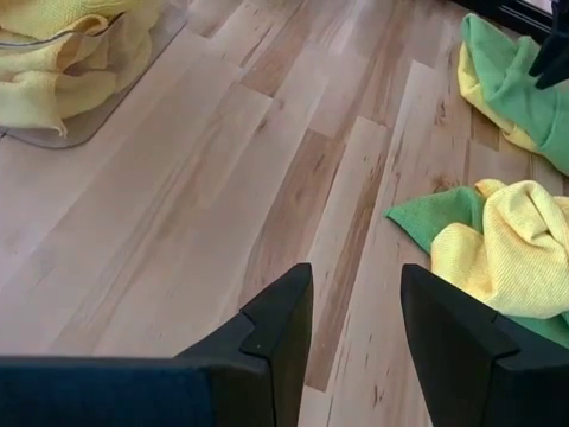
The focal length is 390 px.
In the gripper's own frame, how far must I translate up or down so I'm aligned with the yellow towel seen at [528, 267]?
down: 86 millimetres

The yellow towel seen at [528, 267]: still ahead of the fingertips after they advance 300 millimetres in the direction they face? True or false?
false

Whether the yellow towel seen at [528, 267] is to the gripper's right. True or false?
true

